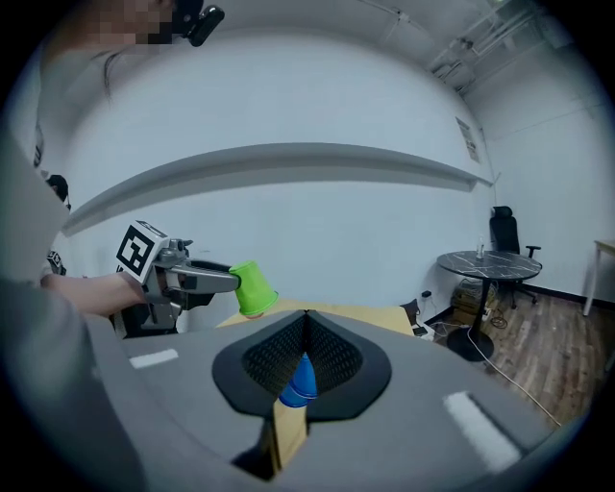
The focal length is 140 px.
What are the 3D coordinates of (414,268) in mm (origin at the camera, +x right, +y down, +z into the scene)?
(820, 220, 969)

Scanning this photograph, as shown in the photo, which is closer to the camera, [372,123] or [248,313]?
[248,313]

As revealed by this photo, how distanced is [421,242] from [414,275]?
0.862 feet

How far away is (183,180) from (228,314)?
859 mm

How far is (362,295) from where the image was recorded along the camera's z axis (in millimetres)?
897

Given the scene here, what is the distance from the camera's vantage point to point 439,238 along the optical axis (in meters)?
1.01

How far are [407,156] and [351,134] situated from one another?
44.2 centimetres

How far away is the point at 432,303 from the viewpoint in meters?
1.03

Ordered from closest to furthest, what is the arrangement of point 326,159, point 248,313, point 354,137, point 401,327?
point 248,313
point 401,327
point 354,137
point 326,159

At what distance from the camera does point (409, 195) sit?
943 mm

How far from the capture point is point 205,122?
1.786 feet

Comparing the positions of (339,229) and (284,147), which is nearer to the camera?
(284,147)

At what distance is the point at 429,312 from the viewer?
3.376 ft

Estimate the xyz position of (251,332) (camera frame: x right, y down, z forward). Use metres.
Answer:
(-0.033, 0.053, 0.072)

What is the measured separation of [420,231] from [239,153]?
4.352ft

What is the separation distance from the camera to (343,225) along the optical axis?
0.86m

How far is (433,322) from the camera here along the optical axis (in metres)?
1.02

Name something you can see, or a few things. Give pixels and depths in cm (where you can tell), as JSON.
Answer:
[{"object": "green cup", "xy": [252, 288], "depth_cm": 21.0}, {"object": "blue cup", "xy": [300, 381]}]
